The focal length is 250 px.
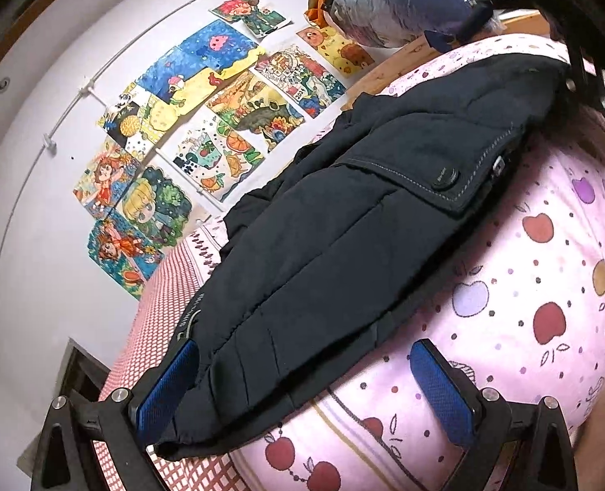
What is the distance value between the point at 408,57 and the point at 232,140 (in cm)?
73.3

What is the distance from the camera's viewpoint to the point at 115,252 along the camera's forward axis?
87.5cm

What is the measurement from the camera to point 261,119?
97.3cm

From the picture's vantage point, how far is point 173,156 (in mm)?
888

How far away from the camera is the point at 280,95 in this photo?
0.971 meters

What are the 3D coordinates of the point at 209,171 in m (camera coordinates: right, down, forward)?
(-0.373, -0.303, 0.952)

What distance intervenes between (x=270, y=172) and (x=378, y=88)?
0.566m

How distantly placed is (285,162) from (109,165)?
0.757m

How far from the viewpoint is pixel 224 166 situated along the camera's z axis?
0.969m

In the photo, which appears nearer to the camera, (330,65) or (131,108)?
(131,108)

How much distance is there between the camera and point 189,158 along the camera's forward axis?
91.4 centimetres

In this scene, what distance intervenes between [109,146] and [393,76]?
44.27 inches

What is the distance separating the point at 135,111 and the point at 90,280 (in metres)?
0.750

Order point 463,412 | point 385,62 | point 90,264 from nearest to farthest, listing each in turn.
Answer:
point 463,412 → point 385,62 → point 90,264

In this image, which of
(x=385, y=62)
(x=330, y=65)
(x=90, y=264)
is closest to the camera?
(x=385, y=62)

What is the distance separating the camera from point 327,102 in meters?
1.043

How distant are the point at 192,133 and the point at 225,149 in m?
0.156

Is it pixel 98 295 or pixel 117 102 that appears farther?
pixel 98 295

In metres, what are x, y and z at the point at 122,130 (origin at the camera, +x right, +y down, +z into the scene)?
(-0.725, -0.485, 0.776)

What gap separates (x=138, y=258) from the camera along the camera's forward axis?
91.7cm

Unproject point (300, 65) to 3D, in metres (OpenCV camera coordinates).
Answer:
(-0.010, -0.829, 0.961)

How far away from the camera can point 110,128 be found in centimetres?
75.2

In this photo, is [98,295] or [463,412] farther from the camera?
[98,295]
